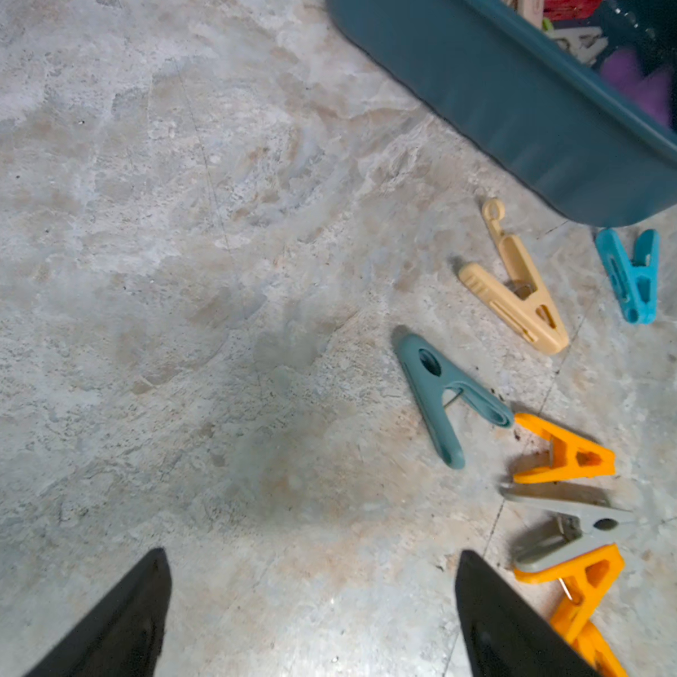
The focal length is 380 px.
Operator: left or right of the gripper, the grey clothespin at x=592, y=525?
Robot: Right.
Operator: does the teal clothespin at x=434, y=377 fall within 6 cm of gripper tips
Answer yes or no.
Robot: No.
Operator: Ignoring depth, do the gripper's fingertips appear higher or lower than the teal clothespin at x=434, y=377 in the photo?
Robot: Lower.
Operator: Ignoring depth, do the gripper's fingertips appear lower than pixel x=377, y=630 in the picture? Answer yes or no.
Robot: No.
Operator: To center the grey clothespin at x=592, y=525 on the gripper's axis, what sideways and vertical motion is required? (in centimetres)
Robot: Right by 12.0 cm / down by 5.0 cm.
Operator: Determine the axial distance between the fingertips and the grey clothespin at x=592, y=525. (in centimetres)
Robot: 5.0 cm.
